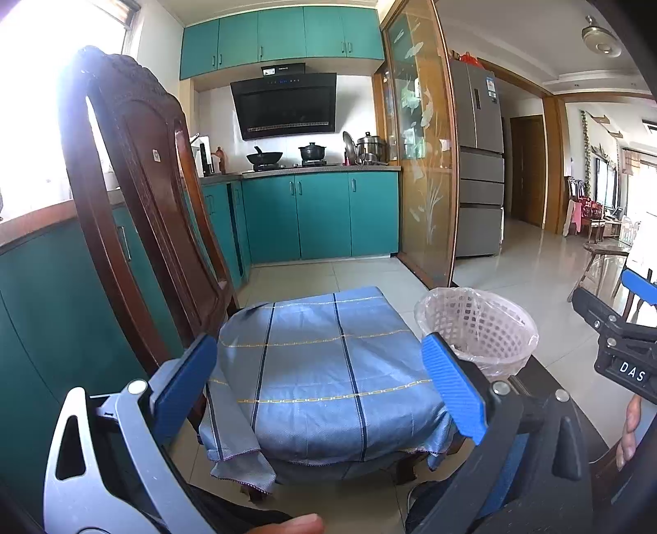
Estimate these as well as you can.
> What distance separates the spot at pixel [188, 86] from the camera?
approx. 157.3 centimeters
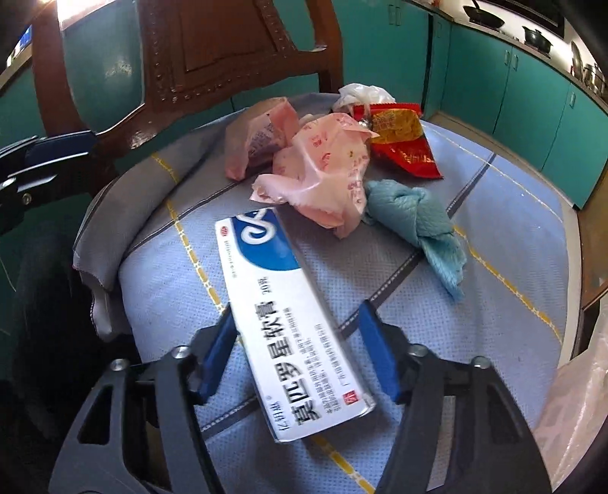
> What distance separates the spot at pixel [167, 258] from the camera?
approx. 16.1 centimeters
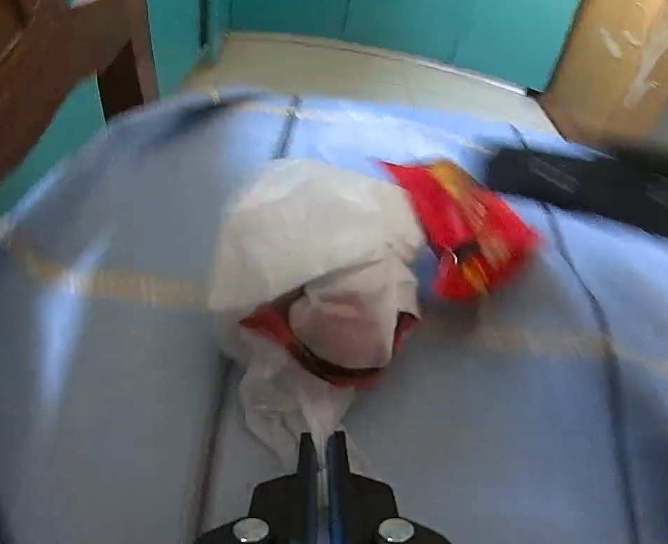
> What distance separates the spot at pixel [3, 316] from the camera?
approx. 13.1 centimeters
